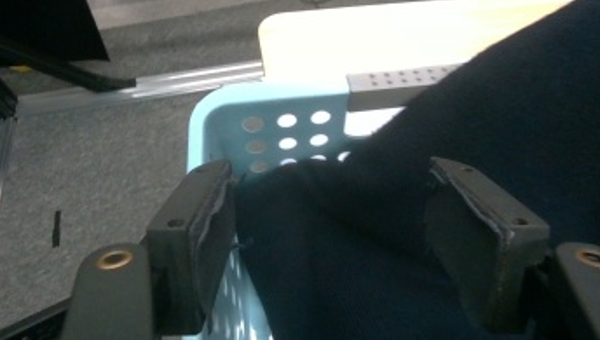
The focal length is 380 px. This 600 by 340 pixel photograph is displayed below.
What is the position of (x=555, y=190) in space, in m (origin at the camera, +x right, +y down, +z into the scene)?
(0.106, 0.009, 0.159)

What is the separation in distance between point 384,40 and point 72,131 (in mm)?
1026

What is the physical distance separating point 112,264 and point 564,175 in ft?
0.56

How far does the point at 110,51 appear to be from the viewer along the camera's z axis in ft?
4.05

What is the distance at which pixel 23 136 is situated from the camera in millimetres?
1046

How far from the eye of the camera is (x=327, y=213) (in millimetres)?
178

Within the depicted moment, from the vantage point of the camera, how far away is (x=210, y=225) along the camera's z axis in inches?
3.29

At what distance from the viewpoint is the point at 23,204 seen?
94.4 cm

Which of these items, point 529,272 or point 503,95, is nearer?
point 529,272

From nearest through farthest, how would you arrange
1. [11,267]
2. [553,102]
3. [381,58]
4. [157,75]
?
[553,102] < [381,58] < [11,267] < [157,75]

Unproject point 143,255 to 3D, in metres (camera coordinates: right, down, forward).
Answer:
(-0.029, 0.016, 0.069)

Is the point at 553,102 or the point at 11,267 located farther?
the point at 11,267

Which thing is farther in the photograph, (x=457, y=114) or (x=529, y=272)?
(x=457, y=114)

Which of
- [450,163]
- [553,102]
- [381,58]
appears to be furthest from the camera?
[381,58]

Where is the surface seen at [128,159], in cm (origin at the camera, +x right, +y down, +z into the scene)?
(-46.7, -2.9, 101.7)

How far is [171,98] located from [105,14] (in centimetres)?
51.3

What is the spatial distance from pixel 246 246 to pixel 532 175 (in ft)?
0.43

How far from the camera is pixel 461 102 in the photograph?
0.519ft

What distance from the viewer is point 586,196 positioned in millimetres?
157

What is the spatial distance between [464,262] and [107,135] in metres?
1.14

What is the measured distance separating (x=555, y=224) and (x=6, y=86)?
1.34 meters

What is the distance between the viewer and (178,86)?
1.15 meters

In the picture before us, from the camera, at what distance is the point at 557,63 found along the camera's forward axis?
0.517 feet
